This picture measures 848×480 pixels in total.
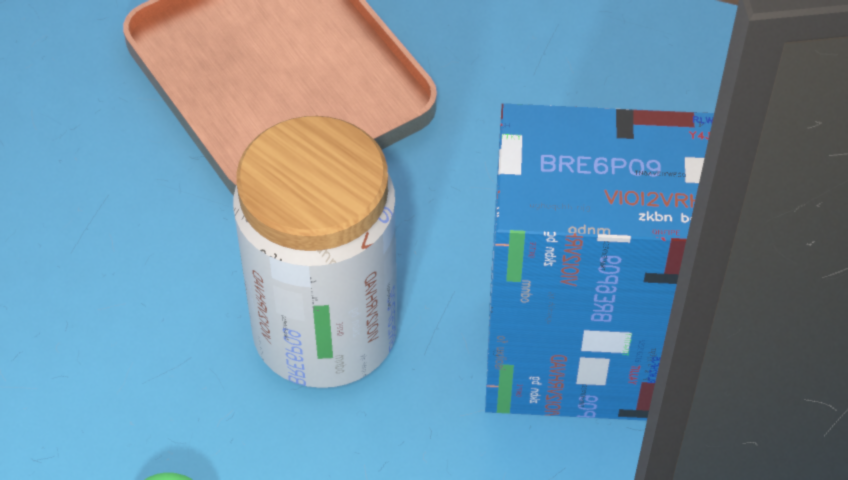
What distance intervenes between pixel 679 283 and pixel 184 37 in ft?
1.832

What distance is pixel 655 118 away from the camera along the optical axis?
0.736 m

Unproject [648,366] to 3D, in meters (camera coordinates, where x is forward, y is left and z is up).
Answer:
(0.780, -0.102, -0.057)

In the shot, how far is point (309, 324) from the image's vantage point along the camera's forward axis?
77.9cm

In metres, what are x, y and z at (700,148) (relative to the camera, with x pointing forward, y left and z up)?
(0.726, -0.117, 0.039)

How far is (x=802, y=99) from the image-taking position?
1.258 ft

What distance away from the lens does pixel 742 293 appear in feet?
1.467

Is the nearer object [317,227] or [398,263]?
[317,227]

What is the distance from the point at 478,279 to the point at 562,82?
0.139 meters

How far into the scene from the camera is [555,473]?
805mm

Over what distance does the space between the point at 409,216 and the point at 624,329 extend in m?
0.173

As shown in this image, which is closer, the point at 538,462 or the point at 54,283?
the point at 538,462

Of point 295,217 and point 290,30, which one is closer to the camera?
point 295,217

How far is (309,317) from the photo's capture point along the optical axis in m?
0.774

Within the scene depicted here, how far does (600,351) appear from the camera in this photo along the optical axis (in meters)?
0.772

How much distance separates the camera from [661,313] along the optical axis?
74.4 cm

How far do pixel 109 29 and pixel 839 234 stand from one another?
61.5 centimetres
